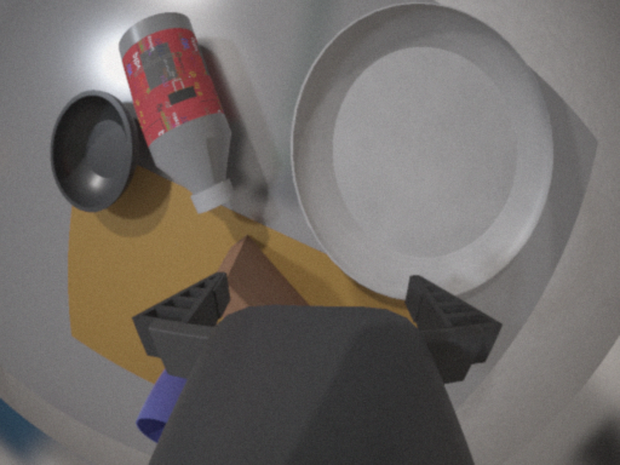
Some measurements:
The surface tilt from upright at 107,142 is 90 deg.
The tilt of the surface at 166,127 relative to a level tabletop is 2 deg.
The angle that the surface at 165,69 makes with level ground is 21 deg.
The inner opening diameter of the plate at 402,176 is 0.246 m.
